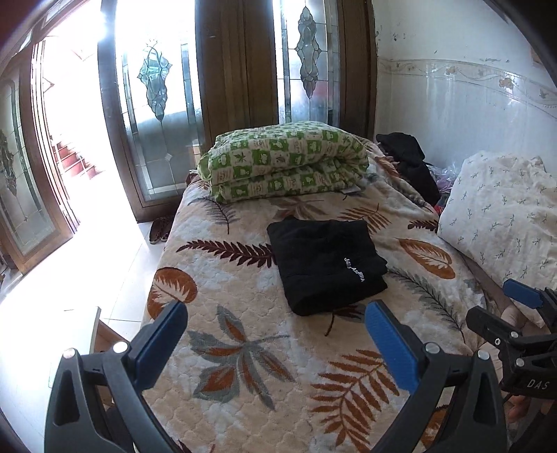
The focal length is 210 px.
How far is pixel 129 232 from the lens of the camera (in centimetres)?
123.8

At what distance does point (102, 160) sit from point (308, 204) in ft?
11.744

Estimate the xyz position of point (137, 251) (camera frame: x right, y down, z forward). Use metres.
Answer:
(-0.823, 0.075, 1.086)

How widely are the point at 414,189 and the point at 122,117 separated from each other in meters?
1.523

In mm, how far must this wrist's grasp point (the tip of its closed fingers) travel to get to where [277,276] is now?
248

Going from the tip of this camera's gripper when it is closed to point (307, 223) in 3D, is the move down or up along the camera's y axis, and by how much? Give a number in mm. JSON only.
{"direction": "up", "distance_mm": 65}

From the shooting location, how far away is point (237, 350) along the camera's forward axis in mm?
270

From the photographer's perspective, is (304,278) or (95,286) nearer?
(304,278)

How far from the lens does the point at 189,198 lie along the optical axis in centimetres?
63.7

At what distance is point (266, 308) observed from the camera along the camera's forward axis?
326 millimetres

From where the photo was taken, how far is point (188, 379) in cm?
23.0

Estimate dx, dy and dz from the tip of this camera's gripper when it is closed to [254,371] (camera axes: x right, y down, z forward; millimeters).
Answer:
(-27, 142, 115)

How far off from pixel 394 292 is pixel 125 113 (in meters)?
1.531

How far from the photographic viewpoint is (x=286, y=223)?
42.2 centimetres

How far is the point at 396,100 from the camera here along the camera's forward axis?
91.3 cm

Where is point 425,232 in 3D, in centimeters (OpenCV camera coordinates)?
(39.7, -1.7, 46.3)

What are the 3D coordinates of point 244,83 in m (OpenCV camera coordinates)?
(-0.163, -0.822, 0.908)

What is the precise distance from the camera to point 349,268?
34.5 cm

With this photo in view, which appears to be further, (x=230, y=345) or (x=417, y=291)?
(x=417, y=291)

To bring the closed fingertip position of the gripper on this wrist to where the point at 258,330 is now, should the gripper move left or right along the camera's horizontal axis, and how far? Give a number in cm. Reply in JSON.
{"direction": "left", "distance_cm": 2.5}

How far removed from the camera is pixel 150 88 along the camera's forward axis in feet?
2.754

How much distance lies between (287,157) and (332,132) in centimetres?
15.0

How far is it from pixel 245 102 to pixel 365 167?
0.783 meters

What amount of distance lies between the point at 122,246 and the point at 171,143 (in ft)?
2.398

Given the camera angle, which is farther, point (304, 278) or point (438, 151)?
point (438, 151)

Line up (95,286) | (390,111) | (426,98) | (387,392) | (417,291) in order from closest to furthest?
(387,392), (417,291), (426,98), (95,286), (390,111)

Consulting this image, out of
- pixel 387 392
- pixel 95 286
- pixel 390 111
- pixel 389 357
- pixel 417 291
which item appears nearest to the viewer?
pixel 389 357
